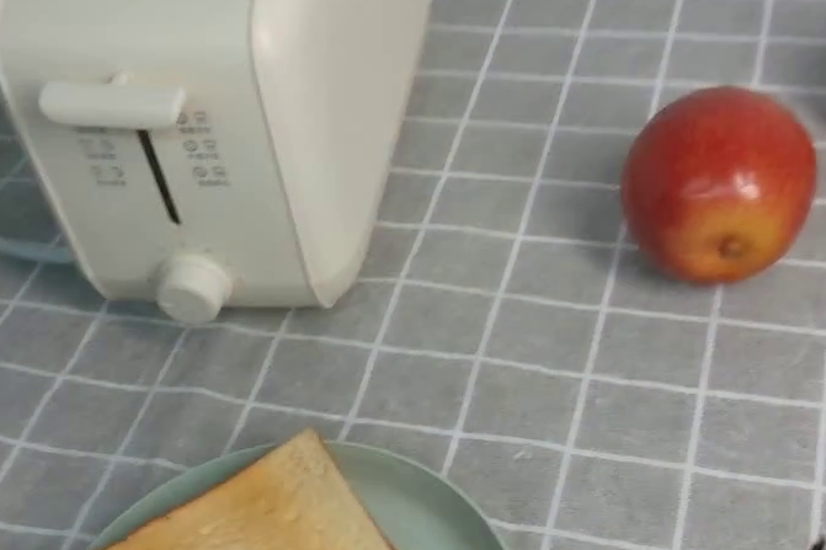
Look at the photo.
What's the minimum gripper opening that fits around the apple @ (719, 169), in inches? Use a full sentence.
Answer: Edge to edge, the apple @ (719, 169) spans 3.0 inches.
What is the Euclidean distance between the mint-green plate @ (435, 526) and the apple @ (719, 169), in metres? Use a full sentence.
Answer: A string stretched from the mint-green plate @ (435, 526) to the apple @ (719, 169) would measure 0.183 metres.
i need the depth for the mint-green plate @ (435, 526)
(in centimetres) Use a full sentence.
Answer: The mint-green plate @ (435, 526) lies at roughly 43.2 centimetres from the camera.
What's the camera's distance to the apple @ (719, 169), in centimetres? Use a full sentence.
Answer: The apple @ (719, 169) lies at roughly 44.9 centimetres from the camera.
